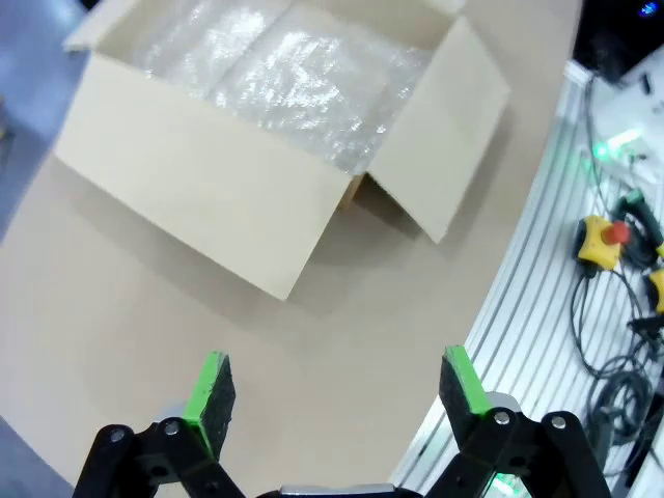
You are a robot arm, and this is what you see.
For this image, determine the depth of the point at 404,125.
About 32.6 centimetres
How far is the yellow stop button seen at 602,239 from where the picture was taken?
About 54.1 centimetres
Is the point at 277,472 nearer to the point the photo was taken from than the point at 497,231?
Yes
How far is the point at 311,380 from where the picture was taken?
About 38.9 centimetres
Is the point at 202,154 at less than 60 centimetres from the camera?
Yes
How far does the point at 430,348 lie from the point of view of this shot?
About 40.3 centimetres
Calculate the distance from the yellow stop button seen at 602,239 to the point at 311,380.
About 54.4 centimetres
